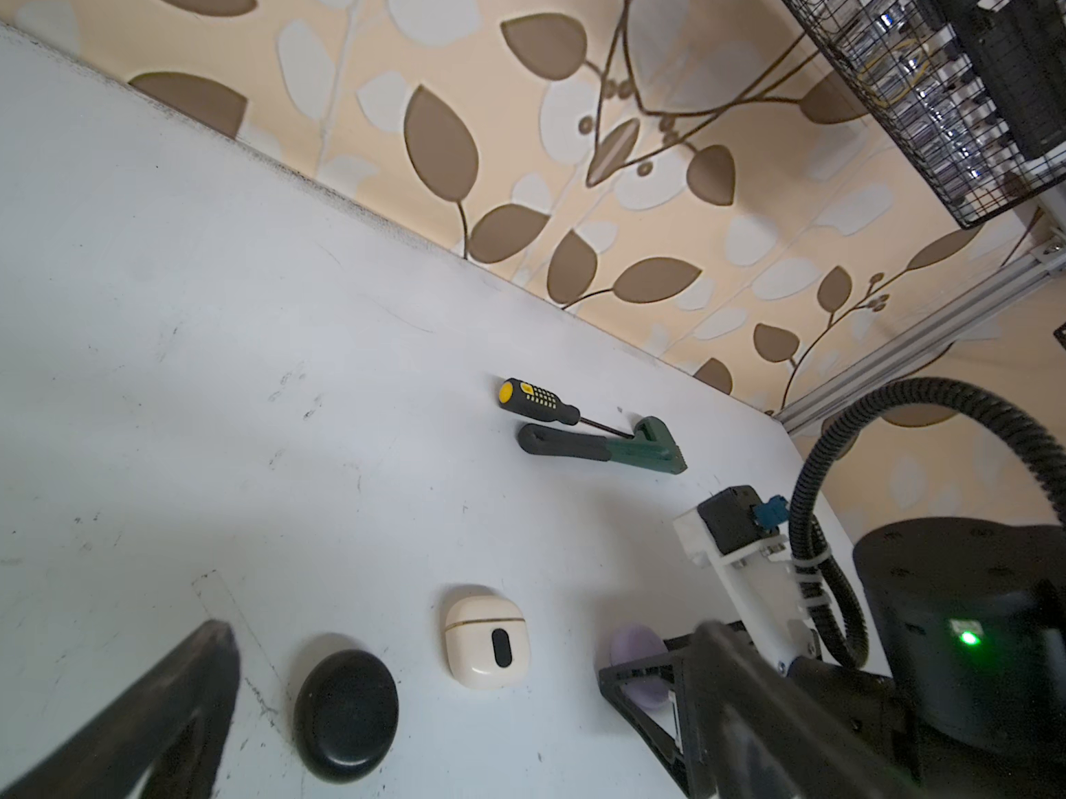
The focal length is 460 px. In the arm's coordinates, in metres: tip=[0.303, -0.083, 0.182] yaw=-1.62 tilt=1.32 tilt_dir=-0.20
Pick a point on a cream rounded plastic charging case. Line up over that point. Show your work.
Cream rounded plastic charging case: at (486, 637)
Spot straight below the gripper: (249, 785)
Error right in the image ≈ 0.105 m
Error up in the image ≈ 0.066 m
Image right, in the arm's axes = (cos(yaw), sin(yaw)) = (cos(-1.62), sin(-1.62)) = (-0.049, -0.999)
Image up, in the arm's axes = (-sin(yaw), cos(yaw)) = (0.999, -0.049)
Move = error right × image right + error up × image up = 0.105 × (-0.049, -0.999) + 0.066 × (0.999, -0.049) = (0.061, -0.108) m
Target = tip + move = (0.303, -0.083) + (0.061, -0.108) = (0.364, -0.191) m
Length of the move = √(0.061² + (-0.108)²) = 0.124 m
Already lined up (within 0.02 m)? 0.124 ≥ 0.02, so no
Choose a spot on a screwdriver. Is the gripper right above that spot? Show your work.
Screwdriver: at (528, 399)
Spot straight below the gripper: (249, 785)
Error right in the image ≈ 0.149 m
Error up in the image ≈ 0.258 m
Image right, in the arm's axes = (cos(yaw), sin(yaw)) = (cos(-1.62), sin(-1.62)) = (-0.049, -0.999)
Image up, in the arm's axes = (-sin(yaw), cos(yaw)) = (0.999, -0.049)
Move = error right × image right + error up × image up = 0.149 × (-0.049, -0.999) + 0.258 × (0.999, -0.049) = (0.250, -0.161) m
Target = tip + move = (0.303, -0.083) + (0.250, -0.161) = (0.553, -0.244) m
Length of the move = √(0.250² + (-0.161)²) = 0.297 m
Lined up (within 0.02 m)? 0.297 ≥ 0.02, so no
